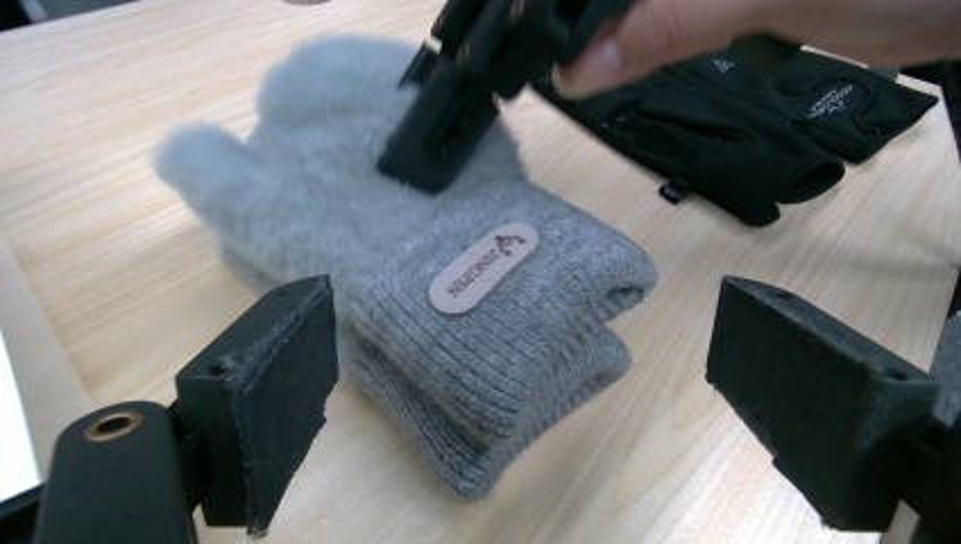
How do the small white logo at pixel (x=828, y=105) and the oval tan label compare, which is closer to the camera? Answer in a sentence.
Answer:
The small white logo at pixel (x=828, y=105) and the oval tan label differ in depth, and the closer of them is the oval tan label.
Depth estimate for the grey cloth at pixel (x=479, y=375), please. I need it in mm. No need to be exact. Answer in a sentence.
Answer:
The grey cloth at pixel (x=479, y=375) appears at a camera distance of 129 mm.
Work out how long the oval tan label is. I need it in mm. No need to be exact. Answer in a sentence.
Answer:
The true length of the oval tan label, not its pixel size, is 36 mm.
